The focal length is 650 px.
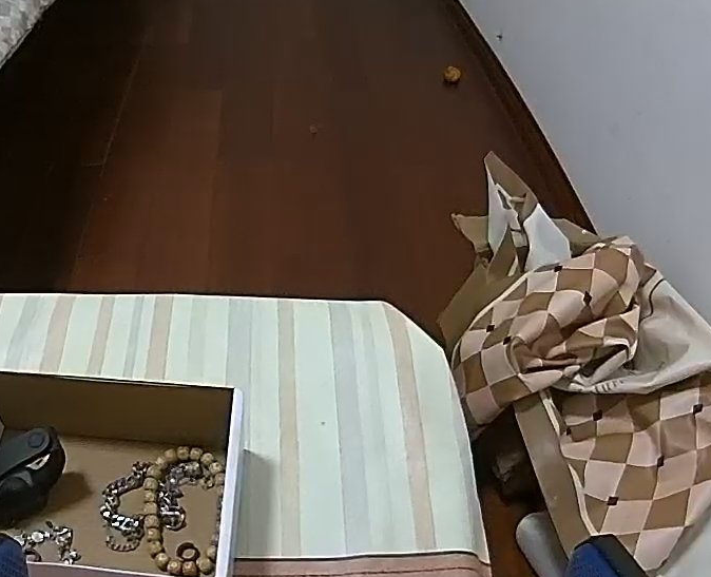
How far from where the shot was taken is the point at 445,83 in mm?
1749

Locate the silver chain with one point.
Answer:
(128, 507)

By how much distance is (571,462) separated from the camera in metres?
0.722

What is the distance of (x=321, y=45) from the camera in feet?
6.023

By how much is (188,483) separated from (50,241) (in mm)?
929

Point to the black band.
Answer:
[19,470]

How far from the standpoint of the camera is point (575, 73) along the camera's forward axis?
1.296m

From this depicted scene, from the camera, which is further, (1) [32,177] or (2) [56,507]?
(1) [32,177]

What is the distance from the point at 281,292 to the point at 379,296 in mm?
174

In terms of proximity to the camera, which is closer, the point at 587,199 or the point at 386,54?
the point at 587,199

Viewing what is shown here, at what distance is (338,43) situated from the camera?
1.856 metres

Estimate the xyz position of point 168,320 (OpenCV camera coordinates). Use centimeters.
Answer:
(-14.5, 2.3, 49.0)

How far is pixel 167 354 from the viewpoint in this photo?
18.45 inches

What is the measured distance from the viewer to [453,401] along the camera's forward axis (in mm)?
464

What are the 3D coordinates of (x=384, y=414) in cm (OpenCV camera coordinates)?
(2.1, 8.7, 45.0)

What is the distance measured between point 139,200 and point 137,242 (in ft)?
0.401

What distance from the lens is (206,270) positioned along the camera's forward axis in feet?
3.774

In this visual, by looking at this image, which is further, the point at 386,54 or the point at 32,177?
the point at 386,54

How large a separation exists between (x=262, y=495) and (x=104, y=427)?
0.114 m
